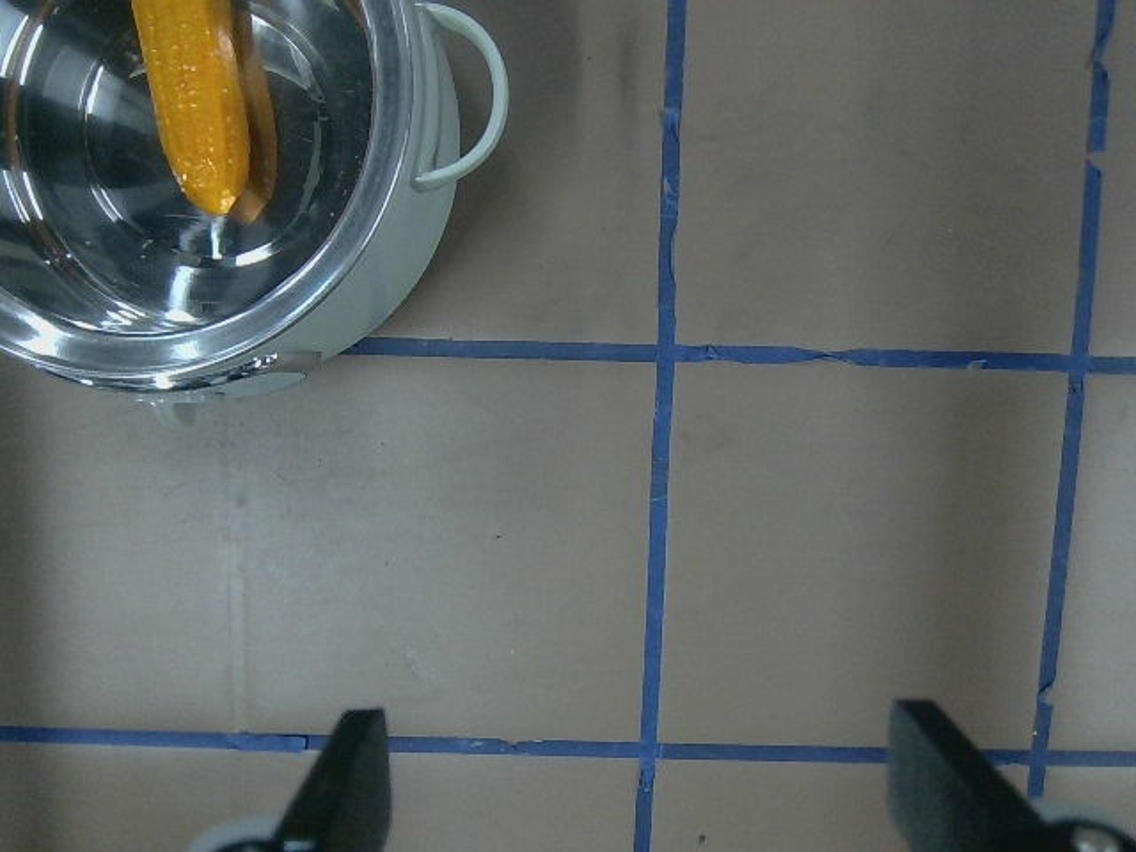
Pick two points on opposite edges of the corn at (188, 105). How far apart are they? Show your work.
Real size ≈ 3.8 cm
Edges: (156, 110), (242, 98)
Size in the image = √((242 - 156)² + (110 - 98)²) = 87 px
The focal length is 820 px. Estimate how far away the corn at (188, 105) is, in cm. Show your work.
Distance from the camera = focal length × real size / size in the image = 820 × 3.8 / 87 = 35.8 cm
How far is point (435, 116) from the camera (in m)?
0.340
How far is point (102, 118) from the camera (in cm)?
41.3
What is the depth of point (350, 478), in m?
0.473
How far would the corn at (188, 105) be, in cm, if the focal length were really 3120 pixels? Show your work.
Distance from the camera = focal length × real size / size in the image = 3120 × 3.8 / 87 = 136.3 cm
